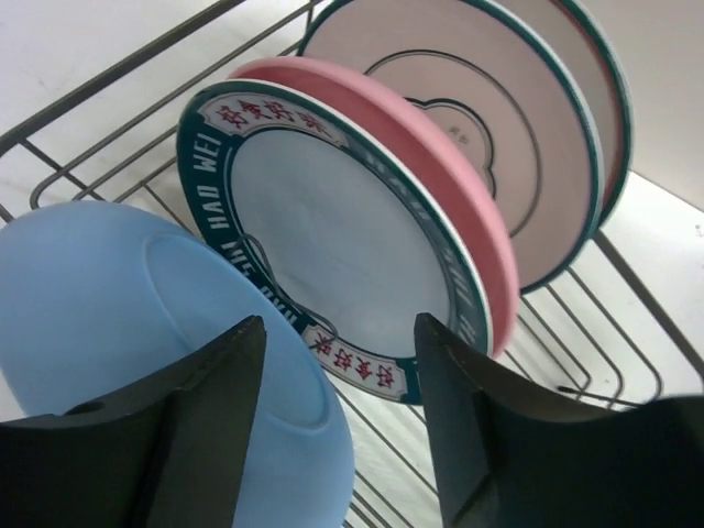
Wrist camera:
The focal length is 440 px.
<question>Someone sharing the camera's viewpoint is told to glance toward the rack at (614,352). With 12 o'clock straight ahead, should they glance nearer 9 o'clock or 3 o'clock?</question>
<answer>3 o'clock</answer>
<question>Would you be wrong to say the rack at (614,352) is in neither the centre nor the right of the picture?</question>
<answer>yes</answer>
